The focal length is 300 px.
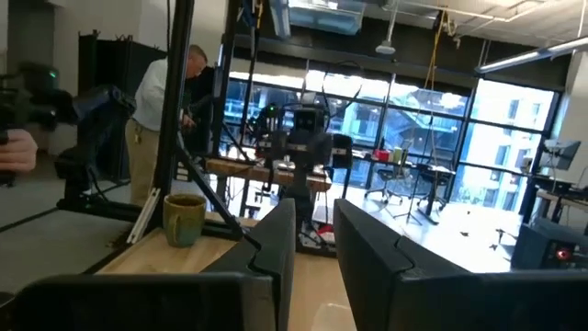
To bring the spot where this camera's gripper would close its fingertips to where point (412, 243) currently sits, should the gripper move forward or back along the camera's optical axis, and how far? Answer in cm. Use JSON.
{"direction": "back", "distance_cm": 3.9}

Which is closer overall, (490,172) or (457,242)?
(457,242)

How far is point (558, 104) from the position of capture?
4.42 metres

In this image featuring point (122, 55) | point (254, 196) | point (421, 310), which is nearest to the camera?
point (421, 310)

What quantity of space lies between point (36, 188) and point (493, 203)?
602.0 centimetres

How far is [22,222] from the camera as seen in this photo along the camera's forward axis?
231.2 centimetres

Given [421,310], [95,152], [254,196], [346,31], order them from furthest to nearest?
1. [346,31]
2. [254,196]
3. [95,152]
4. [421,310]

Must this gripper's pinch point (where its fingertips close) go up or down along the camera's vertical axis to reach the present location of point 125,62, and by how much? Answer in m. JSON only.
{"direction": "up", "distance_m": 1.102}

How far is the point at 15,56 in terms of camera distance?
10.679 feet

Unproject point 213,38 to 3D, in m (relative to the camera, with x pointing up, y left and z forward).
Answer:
(1.490, 0.933, 3.555)

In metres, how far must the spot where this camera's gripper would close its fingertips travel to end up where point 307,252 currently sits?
0.72

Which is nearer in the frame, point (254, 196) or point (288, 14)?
point (254, 196)

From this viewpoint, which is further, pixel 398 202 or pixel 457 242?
pixel 398 202

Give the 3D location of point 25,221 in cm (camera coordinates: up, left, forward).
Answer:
(-45.9, 211.5, 235.1)

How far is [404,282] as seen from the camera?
0.06 meters

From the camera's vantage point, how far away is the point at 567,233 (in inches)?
114.28

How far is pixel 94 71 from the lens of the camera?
132.59 inches

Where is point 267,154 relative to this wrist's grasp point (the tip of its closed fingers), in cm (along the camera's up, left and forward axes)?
(3.5, 5.7, 46.5)

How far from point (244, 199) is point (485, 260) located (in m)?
2.65

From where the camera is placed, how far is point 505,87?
14.735ft

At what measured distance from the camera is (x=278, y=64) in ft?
15.34

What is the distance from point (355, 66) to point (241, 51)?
1.74 metres

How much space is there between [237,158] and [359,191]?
3.09 metres

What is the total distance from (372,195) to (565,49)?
9.250 ft

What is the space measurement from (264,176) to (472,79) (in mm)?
4220

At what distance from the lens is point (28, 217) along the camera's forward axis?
241.0cm

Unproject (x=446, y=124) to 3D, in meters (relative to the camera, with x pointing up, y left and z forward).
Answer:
(0.601, -2.390, 4.623)
